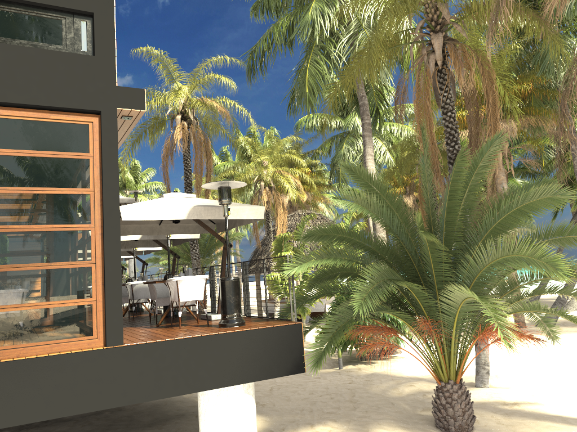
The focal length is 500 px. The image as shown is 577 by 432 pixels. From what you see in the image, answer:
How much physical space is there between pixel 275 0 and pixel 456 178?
13.2 metres

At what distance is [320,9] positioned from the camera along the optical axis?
566 inches

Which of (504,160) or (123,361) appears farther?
(504,160)

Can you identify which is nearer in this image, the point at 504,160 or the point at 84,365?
the point at 84,365

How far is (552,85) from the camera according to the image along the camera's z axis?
1989 centimetres

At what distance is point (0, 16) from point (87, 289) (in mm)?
3478

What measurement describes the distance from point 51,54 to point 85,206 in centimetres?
192

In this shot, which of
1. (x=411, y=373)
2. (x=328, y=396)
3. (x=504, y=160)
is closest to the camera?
(x=328, y=396)

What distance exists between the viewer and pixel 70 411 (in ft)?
18.6

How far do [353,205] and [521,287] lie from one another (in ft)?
9.06

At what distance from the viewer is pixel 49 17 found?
248 inches

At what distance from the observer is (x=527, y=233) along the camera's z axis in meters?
7.58

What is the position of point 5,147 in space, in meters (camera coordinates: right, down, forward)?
(-3.32, -0.70, 5.85)

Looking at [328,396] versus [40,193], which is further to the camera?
[328,396]

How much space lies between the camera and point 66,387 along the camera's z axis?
18.7 ft

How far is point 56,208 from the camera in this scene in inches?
237

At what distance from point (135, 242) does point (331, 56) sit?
8117 mm

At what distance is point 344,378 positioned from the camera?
37.7 feet

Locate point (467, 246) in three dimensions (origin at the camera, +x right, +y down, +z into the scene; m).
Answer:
(2.76, 0.62, 7.68)

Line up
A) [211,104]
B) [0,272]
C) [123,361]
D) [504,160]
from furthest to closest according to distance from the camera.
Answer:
1. [504,160]
2. [211,104]
3. [123,361]
4. [0,272]

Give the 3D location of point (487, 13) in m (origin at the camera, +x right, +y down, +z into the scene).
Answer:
(3.75, -3.65, 9.44)

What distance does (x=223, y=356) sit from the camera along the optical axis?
663cm

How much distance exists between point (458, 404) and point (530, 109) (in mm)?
15388
